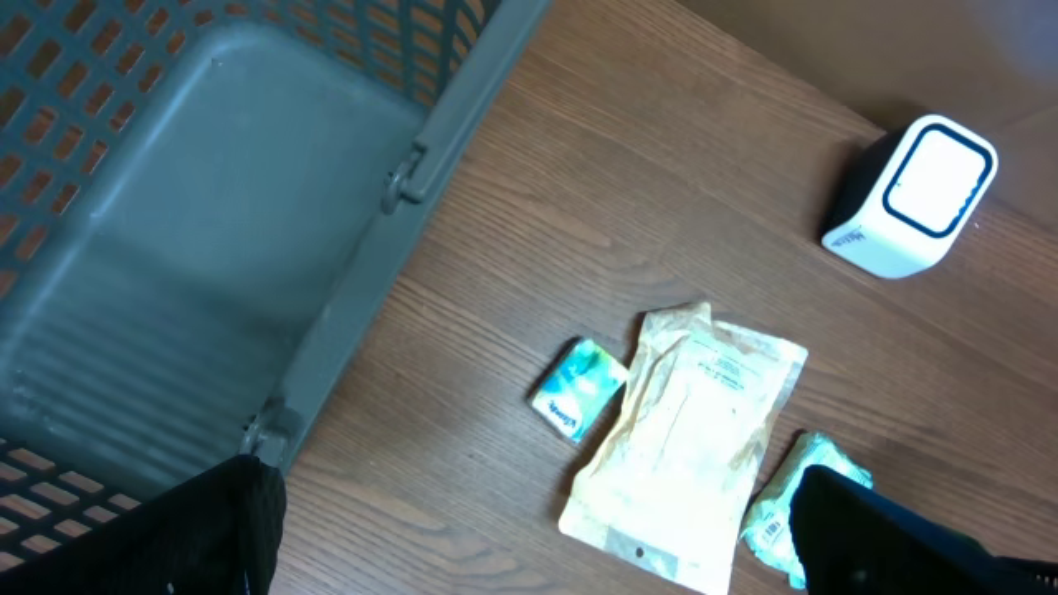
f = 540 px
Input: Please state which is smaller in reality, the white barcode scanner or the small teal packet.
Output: The small teal packet.
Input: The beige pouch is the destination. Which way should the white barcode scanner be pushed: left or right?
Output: Left.
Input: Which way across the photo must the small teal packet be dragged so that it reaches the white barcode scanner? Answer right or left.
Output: Right.
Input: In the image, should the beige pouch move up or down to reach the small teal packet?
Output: Up.
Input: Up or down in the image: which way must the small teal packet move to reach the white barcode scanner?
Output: Up.
